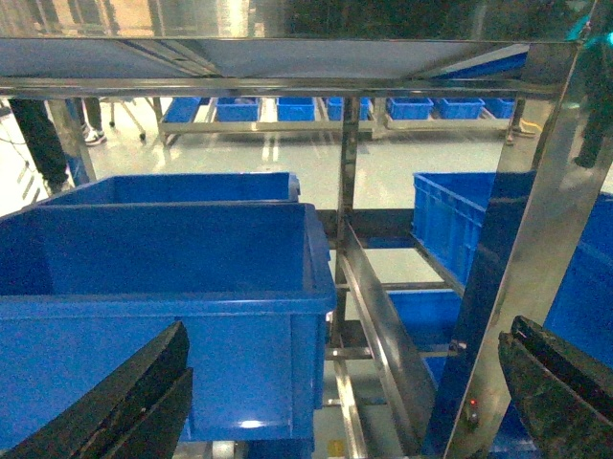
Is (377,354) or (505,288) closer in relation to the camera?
(505,288)

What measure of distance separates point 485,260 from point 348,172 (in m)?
0.731

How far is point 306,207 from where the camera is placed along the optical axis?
0.614m

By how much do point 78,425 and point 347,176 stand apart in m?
0.918

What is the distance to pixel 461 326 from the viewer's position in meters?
0.284

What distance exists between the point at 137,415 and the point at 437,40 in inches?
6.61

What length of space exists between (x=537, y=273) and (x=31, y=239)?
701 mm

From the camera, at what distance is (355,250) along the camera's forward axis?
85.5cm

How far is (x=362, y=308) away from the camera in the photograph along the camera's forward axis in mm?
705

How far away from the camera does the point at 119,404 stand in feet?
0.233

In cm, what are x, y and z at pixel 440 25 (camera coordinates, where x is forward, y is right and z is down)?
(14.9, 4.8, -8.3)

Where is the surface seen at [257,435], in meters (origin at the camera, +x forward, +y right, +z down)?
(0.385, -0.058, 0.196)

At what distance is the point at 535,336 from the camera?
91 millimetres

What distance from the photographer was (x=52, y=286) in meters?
0.655

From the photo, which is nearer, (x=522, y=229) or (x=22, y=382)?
(x=522, y=229)

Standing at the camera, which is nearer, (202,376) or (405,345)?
(202,376)

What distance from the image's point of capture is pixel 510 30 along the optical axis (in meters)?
0.156
